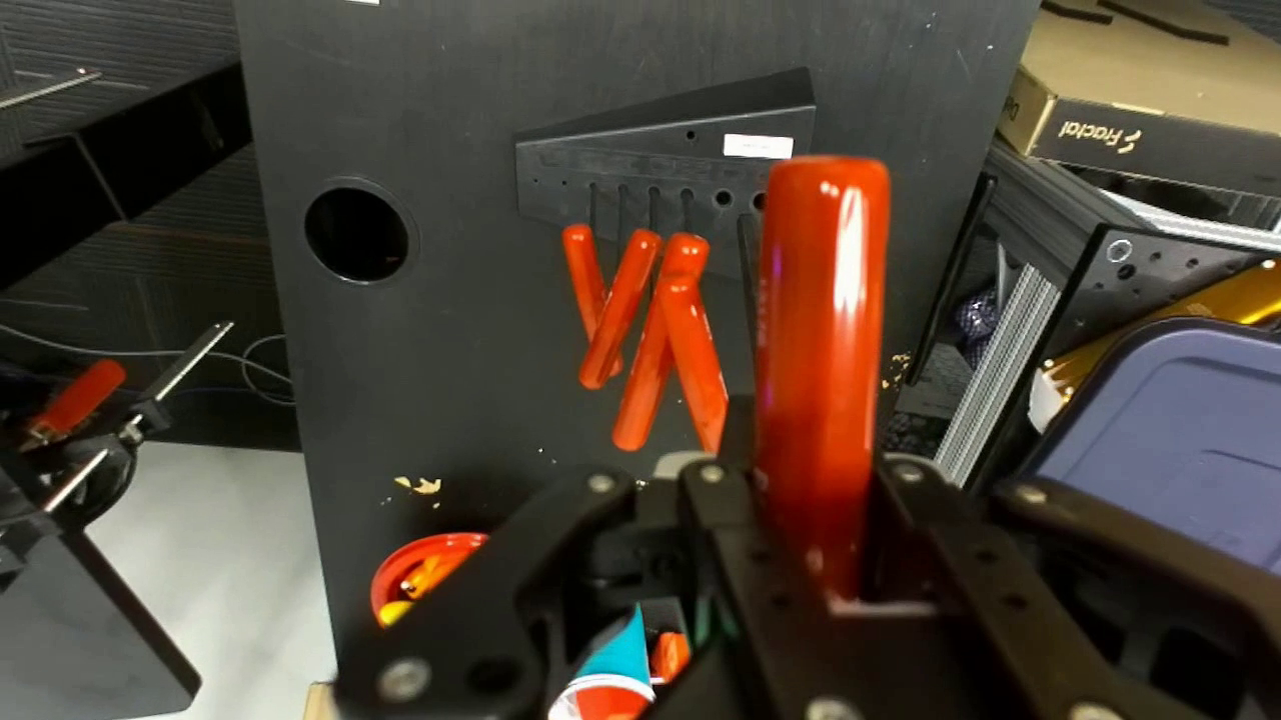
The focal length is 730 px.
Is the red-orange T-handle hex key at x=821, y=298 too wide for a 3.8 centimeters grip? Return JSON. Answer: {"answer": false}
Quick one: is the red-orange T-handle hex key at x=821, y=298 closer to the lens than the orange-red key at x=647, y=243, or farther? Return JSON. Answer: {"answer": "closer"}
